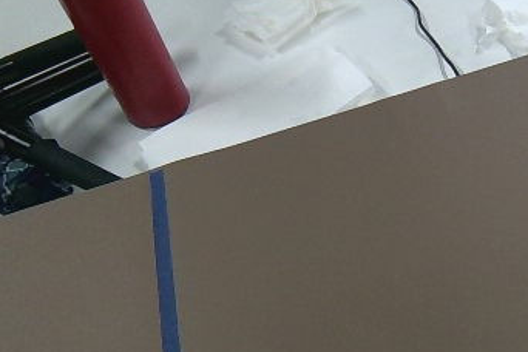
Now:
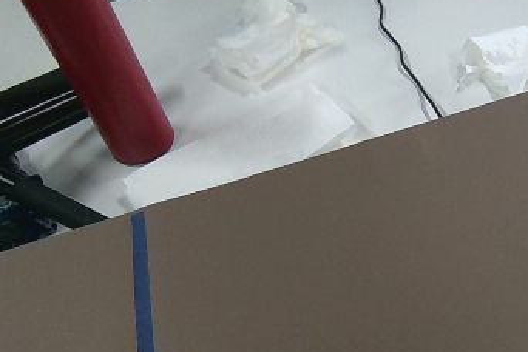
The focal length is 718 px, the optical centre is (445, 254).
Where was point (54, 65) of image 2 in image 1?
[68, 26]
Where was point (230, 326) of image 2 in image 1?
[253, 283]
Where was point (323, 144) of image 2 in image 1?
[341, 104]
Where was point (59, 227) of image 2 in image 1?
[75, 189]
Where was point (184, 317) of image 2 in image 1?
[205, 274]
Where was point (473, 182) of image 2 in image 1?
[497, 139]
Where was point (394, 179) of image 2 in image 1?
[416, 136]
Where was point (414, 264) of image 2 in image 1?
[438, 221]
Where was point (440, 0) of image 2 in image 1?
out of view
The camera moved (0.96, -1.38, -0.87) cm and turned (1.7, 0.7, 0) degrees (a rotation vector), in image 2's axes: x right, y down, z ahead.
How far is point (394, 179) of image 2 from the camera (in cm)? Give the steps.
Match in image 1: (416, 136)
Lens distortion: small
Corrected for the turn = (416, 136) rotated by (-1.7, -0.7, 0) degrees = (407, 158)
Disparity in y = 158 − 179 = -21 px
Pixels from centre = 158 − 254 = -96 px
Depth = (focal length × move down − pixels from centre × move ahead) / disparity = (718 × (-1.38) − (-96) × (-0.87)) / (-21) = (-990.84 − 83.52) / (-21) = -1074.36 / (-21) = 51.2 cm
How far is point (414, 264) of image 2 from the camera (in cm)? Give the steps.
Match in image 1: (438, 221)
Lens distortion: small
Corrected for the turn = (438, 221) rotated by (-1.7, -0.7, 0) degrees = (429, 242)
Disparity in y = 242 − 264 = -22 px
Pixels from centre = 242 − 254 = -12 px
Depth = (focal length × move down − pixels from centre × move ahead) / disparity = (718 × (-1.38) − (-12) × (-0.87)) / (-22) = (-990.84 − 10.44) / (-22) = -1001.28 / (-22) = 45.5 cm
